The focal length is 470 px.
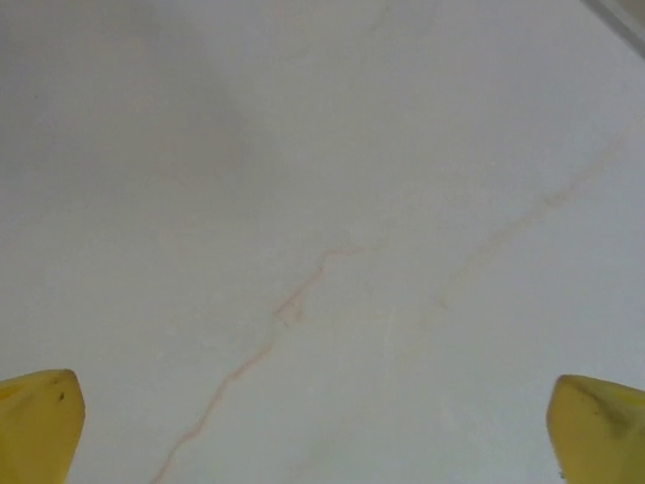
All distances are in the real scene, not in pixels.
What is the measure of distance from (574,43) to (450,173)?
0.104 m

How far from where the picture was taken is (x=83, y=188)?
192 millimetres

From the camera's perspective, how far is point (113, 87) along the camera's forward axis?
21.5cm

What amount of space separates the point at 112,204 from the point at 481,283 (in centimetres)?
14.8

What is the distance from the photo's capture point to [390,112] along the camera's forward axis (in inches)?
8.30

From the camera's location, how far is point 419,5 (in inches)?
9.45

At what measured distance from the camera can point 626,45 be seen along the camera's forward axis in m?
0.231

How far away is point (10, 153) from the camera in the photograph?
7.83 inches

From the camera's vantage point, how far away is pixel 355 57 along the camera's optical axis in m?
0.225

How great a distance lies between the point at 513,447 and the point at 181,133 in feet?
0.574

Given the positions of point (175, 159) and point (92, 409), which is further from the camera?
point (175, 159)

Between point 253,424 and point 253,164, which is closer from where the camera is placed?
point 253,424

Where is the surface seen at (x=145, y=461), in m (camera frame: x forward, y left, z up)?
(0.151, 0.057, -0.070)

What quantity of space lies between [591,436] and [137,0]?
0.870 feet

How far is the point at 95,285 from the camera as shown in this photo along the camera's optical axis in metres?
0.175

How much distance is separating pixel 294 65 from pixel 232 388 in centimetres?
14.8

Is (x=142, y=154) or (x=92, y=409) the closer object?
(x=92, y=409)

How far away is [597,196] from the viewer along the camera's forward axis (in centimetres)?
19.4

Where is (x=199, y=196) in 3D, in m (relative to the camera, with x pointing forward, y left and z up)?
(0.191, 0.050, 0.018)

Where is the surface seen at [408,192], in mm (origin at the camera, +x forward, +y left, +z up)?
(194, -35, 20)

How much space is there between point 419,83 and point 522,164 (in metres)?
0.060
